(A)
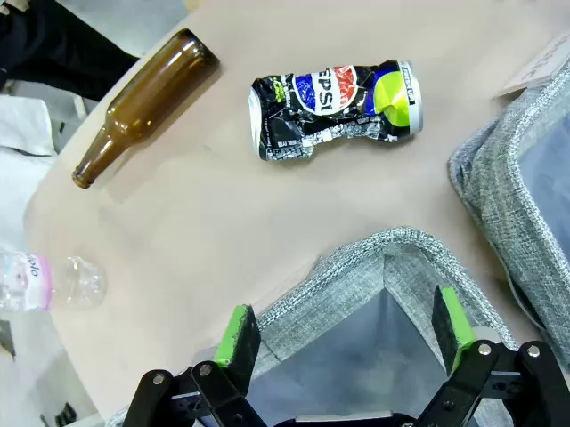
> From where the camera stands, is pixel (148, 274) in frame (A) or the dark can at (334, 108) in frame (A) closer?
The dark can at (334, 108) in frame (A).
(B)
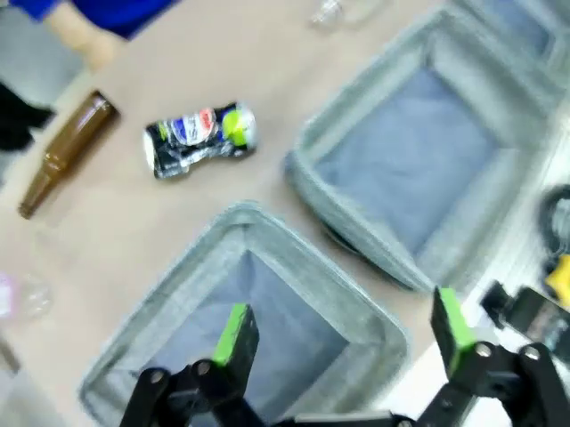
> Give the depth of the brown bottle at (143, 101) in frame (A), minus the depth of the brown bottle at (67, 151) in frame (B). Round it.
-7 cm.
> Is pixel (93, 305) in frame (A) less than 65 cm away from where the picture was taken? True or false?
True.
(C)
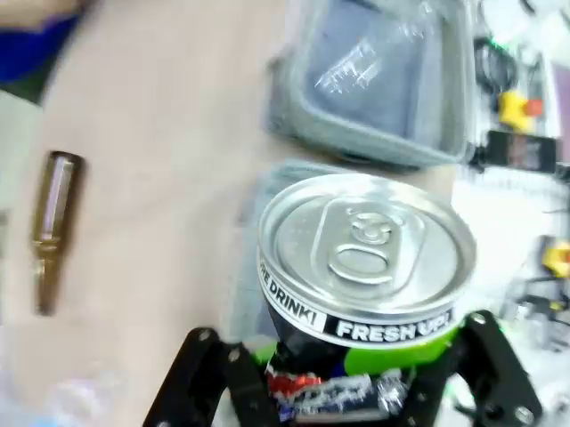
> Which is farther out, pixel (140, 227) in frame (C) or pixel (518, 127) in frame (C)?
Pixel (518, 127) in frame (C).
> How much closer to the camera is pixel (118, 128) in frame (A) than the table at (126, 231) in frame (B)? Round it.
9 cm.
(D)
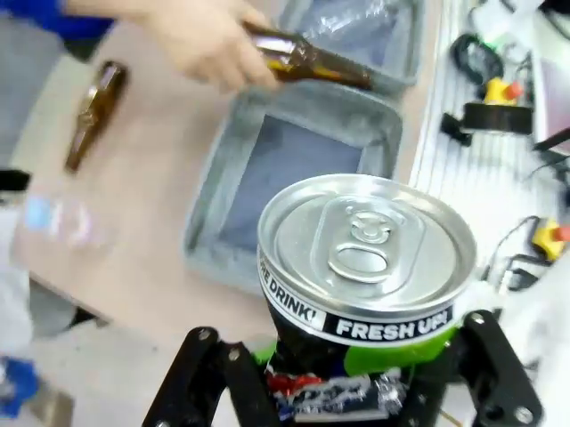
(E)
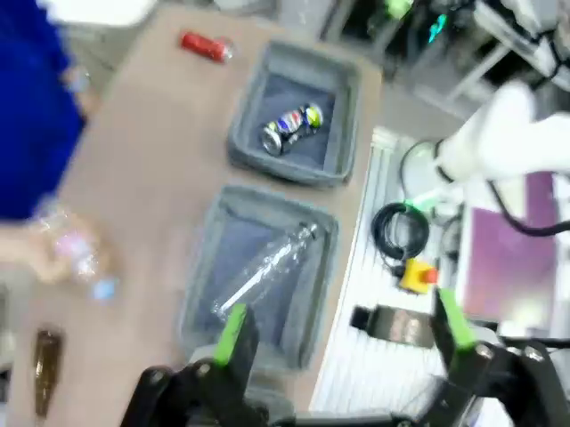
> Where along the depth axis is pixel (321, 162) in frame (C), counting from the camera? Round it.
39 cm.
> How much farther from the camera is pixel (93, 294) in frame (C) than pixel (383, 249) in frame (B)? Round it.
7 cm.
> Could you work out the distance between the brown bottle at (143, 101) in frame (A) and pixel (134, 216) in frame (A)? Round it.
12 cm.
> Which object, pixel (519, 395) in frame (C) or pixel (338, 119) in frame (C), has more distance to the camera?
Pixel (338, 119) in frame (C).
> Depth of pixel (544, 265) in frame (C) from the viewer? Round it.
59 cm.
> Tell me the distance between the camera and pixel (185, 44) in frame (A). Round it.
25 cm.
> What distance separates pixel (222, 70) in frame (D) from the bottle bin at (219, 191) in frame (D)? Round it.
19 cm.
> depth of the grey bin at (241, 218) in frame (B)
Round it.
31 cm.
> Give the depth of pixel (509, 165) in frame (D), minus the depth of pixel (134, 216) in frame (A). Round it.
34 cm.
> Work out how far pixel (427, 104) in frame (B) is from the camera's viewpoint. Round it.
38 cm.
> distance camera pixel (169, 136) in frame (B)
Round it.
33 cm.
